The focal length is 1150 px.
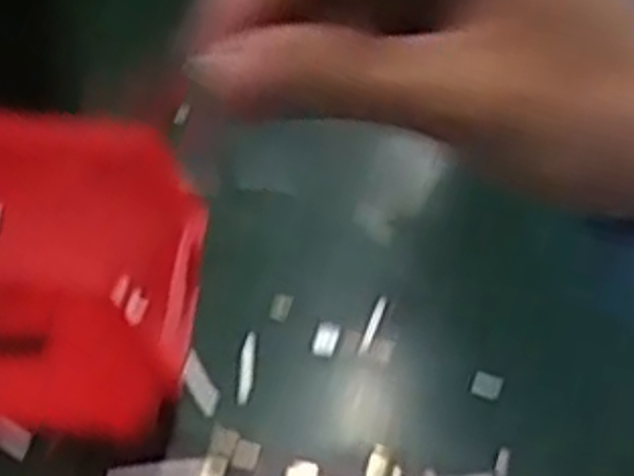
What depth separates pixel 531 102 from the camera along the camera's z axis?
23.3 centimetres

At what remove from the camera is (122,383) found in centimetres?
37.3

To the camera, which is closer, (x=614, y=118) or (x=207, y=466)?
(x=614, y=118)

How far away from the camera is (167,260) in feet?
1.459

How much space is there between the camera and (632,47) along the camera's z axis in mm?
247

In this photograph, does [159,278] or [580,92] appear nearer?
[580,92]

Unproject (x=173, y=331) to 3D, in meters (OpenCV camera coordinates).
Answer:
(-0.057, 0.037, 0.452)

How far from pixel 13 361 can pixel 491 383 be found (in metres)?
0.184

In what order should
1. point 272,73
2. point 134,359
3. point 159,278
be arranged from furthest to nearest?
point 159,278 > point 134,359 > point 272,73

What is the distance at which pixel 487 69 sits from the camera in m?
0.231

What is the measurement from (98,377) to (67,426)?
26 millimetres

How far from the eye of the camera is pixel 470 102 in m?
0.232

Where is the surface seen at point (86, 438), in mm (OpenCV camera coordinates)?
(-78, 68, 387)

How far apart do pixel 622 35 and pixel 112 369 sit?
0.655 feet

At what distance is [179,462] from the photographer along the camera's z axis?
1.262 ft

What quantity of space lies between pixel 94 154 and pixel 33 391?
9.8 cm

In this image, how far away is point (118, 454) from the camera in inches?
15.24

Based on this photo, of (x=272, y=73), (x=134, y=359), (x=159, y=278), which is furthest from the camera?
(x=159, y=278)

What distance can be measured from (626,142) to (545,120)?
0.018 m

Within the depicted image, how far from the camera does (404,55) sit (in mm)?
234

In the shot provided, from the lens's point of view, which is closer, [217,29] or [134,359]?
[217,29]

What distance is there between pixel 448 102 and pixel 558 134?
0.024 meters

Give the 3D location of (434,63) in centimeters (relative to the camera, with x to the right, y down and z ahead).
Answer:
(2.4, -3.5, 23.3)
